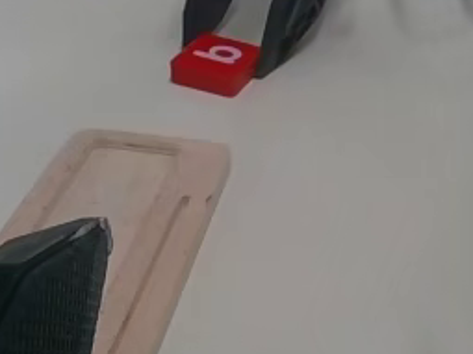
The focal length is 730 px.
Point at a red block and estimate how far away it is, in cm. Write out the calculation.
Location: (216, 65)
Opposite edges: (179, 54), (252, 74)
Size in pixels = √((252 − 179)² + (74 − 54)²) = 76 px
Real size ≈ 3.2 cm
Depth = focal length × real size / size in pixels = 730 × 3.2 / 76 = 30.7 cm
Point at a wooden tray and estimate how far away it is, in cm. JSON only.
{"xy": [154, 186], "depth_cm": 24.7}
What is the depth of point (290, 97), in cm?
30.2
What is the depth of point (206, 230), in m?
0.23
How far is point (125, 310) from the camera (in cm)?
20.1
